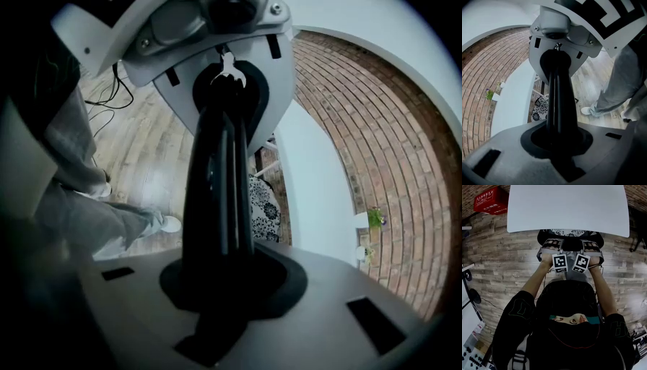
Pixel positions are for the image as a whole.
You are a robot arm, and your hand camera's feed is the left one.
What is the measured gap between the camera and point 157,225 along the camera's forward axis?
2.054ft

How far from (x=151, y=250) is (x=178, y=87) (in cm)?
91.6

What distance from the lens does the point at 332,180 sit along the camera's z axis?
0.822 feet

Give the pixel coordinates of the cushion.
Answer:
(261, 209)

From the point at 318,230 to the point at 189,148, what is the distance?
1007mm

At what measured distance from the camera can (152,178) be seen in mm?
701

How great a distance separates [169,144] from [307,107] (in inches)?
47.38

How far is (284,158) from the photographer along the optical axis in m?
0.158

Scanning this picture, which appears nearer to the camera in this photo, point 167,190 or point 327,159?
point 327,159

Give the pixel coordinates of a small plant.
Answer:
(374,217)

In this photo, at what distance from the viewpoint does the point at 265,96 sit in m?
0.071

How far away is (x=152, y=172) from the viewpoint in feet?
2.329

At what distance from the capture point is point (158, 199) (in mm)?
687

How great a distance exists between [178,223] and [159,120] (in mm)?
947

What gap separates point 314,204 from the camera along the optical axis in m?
0.154

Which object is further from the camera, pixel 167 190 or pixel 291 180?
pixel 167 190

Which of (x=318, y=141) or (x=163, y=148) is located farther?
(x=163, y=148)

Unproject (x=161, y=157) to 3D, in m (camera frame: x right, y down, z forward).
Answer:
(-0.575, -0.204, 0.769)

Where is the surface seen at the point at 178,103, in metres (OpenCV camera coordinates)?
(-0.046, -0.066, 0.073)
